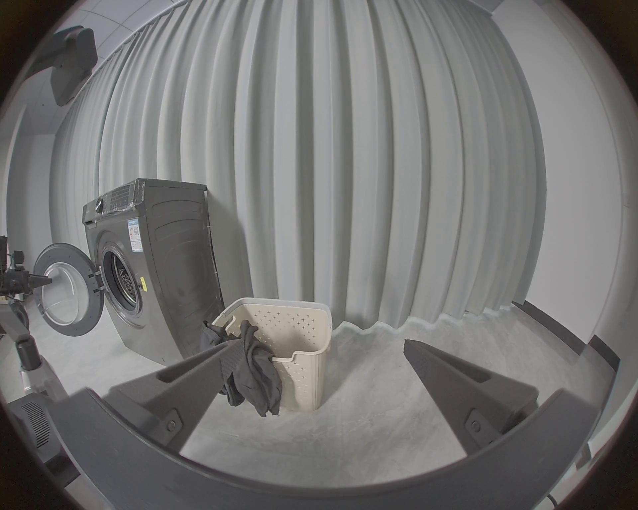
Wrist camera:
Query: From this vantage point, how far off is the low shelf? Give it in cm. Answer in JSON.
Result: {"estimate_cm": null}
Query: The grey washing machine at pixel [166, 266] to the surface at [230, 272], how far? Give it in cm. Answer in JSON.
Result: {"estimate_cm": 40.3}
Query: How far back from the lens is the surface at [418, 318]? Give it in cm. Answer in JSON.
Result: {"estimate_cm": 100.4}
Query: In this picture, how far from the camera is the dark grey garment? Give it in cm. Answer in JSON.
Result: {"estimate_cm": 37.5}
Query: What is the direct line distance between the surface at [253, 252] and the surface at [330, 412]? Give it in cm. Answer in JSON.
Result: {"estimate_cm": 79.3}
